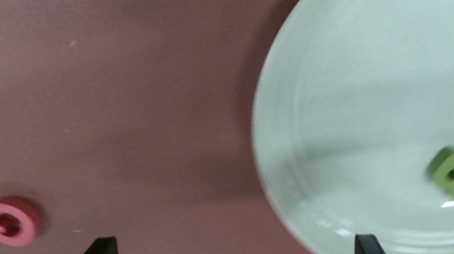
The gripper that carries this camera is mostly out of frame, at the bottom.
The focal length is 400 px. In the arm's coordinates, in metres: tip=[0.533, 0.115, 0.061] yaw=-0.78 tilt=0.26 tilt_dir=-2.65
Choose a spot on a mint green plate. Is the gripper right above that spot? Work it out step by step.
Mint green plate: at (443, 35)
Spot straight below the gripper: (251, 162)
Error right in the picture ≈ 0.093 m
Error up in the picture ≈ 0.072 m
Picture right, in the arm's axes = (cos(yaw), sin(yaw)) = (cos(-0.78), sin(-0.78)) = (0.711, -0.703)
Picture up, in the arm's axes = (-sin(yaw), cos(yaw)) = (0.703, 0.711)
Move = error right × picture right + error up × picture up = 0.093 × (0.711, -0.703) + 0.072 × (0.703, 0.711) = (0.117, -0.014) m
Goal = tip + move = (0.533, 0.115) + (0.117, -0.014) = (0.650, 0.101) m
Length of the move = √(0.117² + (-0.014)²) = 0.118 m
Lined up (within 0.02 m)? 0.118 ≥ 0.02, so no
